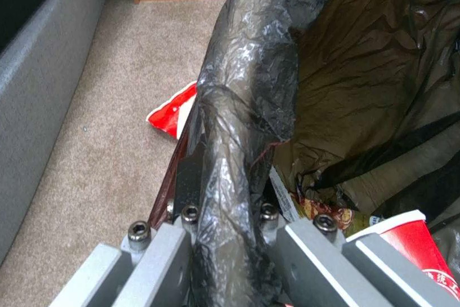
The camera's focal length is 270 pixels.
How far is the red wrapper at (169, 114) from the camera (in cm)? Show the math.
Actual size ≈ 11.2 cm
Opposite edges: (161, 130), (184, 87)
Apparent size = √((184 − 161)² + (130 − 87)²) = 49 px
Distance = focal length × actual size ÷ apparent size = 270 × 11.2 ÷ 49 = 61.7 cm
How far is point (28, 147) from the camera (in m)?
0.540
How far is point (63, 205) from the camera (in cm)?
55.3
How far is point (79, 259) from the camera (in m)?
0.494
